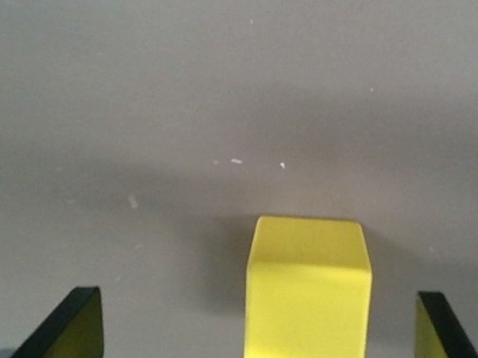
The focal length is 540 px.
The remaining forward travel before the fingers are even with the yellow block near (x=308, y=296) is 4.2 cm.
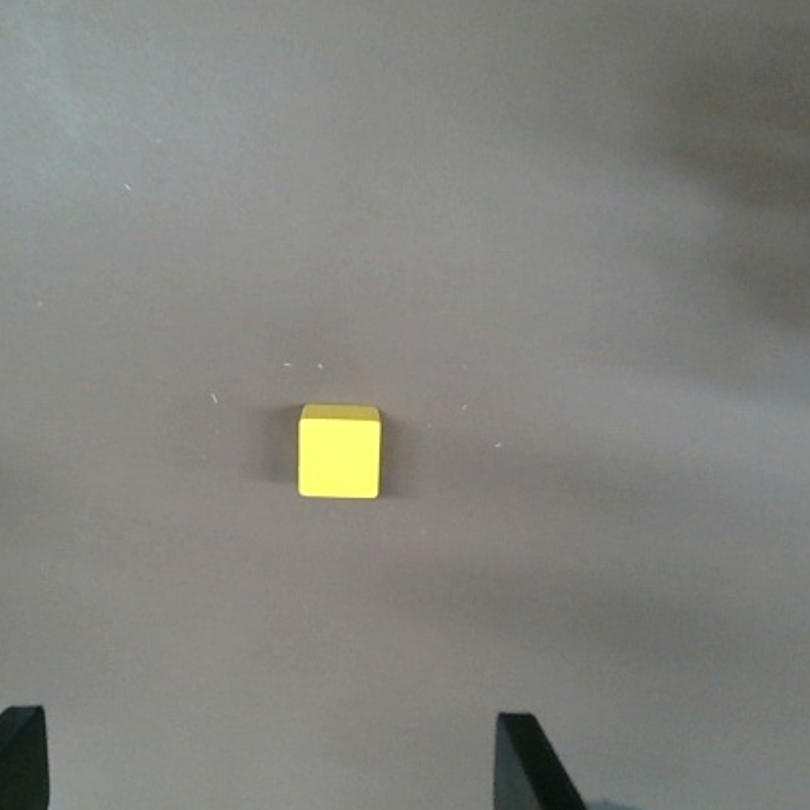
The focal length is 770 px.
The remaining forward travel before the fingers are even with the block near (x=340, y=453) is 30.7 cm.
